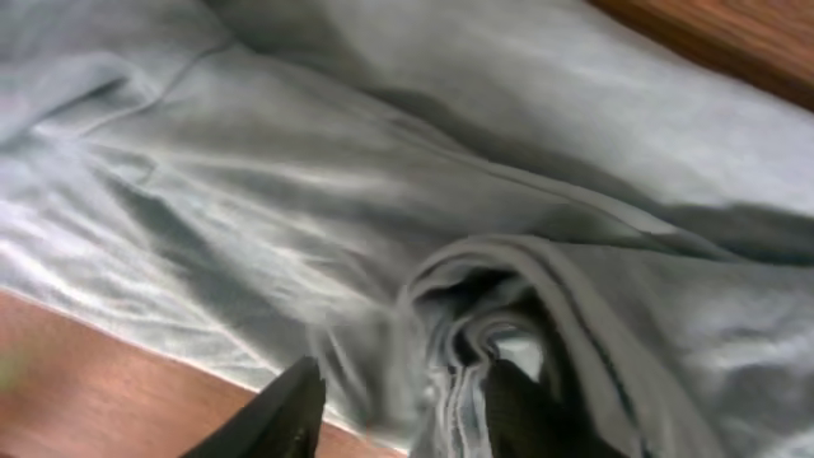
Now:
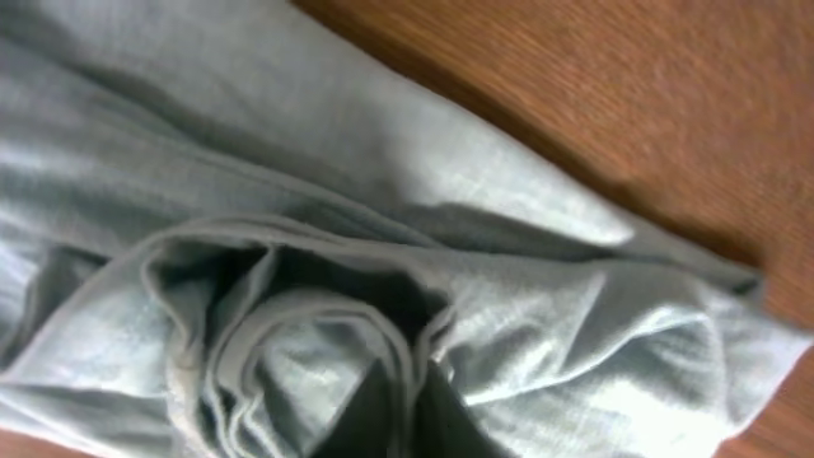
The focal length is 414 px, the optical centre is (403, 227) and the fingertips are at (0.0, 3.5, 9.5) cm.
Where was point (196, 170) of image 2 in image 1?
[490, 183]
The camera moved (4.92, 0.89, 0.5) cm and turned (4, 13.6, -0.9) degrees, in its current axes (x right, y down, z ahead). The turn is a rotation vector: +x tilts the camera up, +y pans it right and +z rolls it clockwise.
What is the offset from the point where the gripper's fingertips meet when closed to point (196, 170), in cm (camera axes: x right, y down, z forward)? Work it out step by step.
In image 1: (490, 183)
Lens distortion: small
Corrected for the turn = (490, 183) rotated by (-4, -13.6, 0.9) degrees = (391, 213)
Disparity in x = 391 - 196 = 195 px
Pixels from centre = 391 - 403 = -12 px
Depth = (focal length · move right - pixels from centre · move ahead) / disparity = (414 · 4.92 - (-12) · 0.5) / 195 = (2036.88 - (-6)) / 195 = 2042.88 / 195 = 10.5 cm
Right of the camera = (x - centre x) · depth / focal length = (196 - 403) · 10.5 / 414 = -5.2 cm
Down from the camera = (y - centre y) · depth / focal length = (170 - 227) · 10.5 / 414 = -1.4 cm
From the fingertips = (right, down, depth) - fingertips = (-5.2, -1.4, 10.5) - (0.0, 3.5, 9.5) = (-5.2, -4.9, 1.0) cm
Would closing now pinch that exact spot? no
